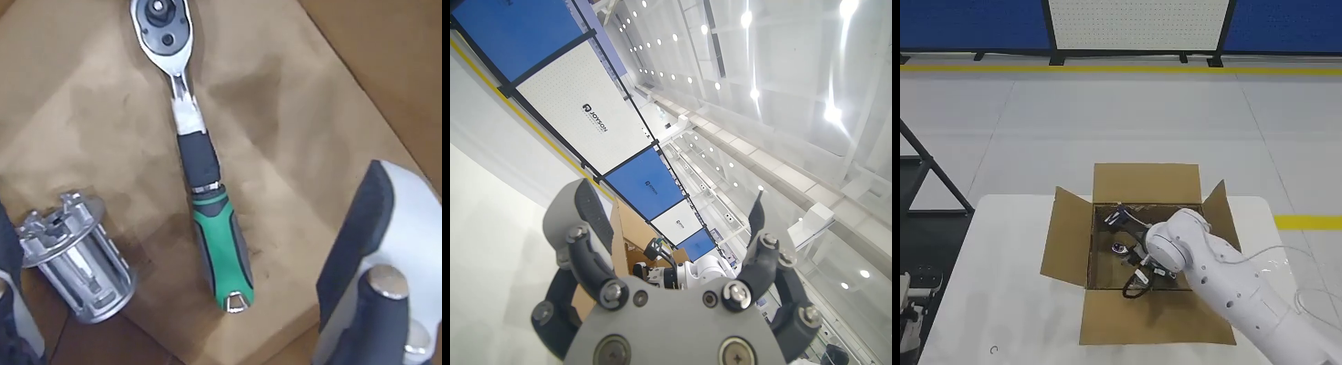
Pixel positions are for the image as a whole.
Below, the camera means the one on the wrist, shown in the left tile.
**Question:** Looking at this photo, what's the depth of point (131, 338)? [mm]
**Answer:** Approximately 259 mm

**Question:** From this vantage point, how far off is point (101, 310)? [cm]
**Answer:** Approximately 21.5 cm

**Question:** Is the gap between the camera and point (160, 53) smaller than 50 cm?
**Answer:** Yep

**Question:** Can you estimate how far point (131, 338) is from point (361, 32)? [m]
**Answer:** Approximately 0.234 m

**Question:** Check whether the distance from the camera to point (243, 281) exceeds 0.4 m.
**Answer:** Nope

